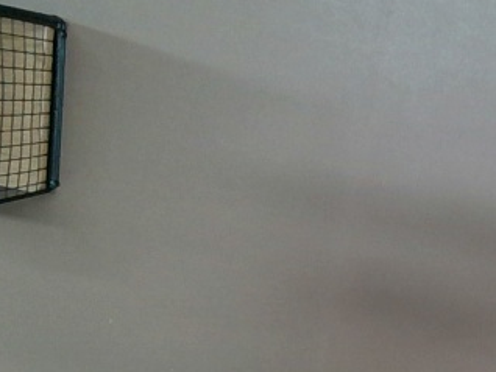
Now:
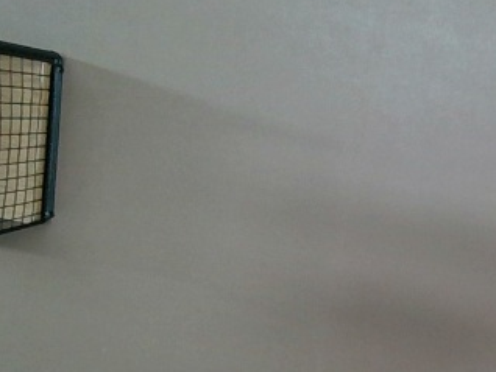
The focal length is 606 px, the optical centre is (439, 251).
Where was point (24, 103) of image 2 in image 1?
[27, 68]
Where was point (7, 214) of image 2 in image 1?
[11, 182]
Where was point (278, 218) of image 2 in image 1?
[285, 188]
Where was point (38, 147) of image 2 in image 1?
[42, 114]
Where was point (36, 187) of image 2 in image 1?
[41, 155]
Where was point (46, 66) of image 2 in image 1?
[48, 30]
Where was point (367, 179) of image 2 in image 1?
[376, 149]
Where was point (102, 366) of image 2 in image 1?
[109, 337]
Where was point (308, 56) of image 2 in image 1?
[315, 21]
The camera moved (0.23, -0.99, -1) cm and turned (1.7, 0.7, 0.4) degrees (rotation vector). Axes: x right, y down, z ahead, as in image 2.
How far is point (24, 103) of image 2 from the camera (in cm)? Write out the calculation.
Same point in image 1: (27, 68)
Lens distortion: too large to triangulate
Depth by eye ≈ 52.5 cm
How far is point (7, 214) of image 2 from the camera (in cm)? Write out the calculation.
Same point in image 1: (11, 182)
Lens distortion: too large to triangulate
Depth by eye ≈ 54.1 cm
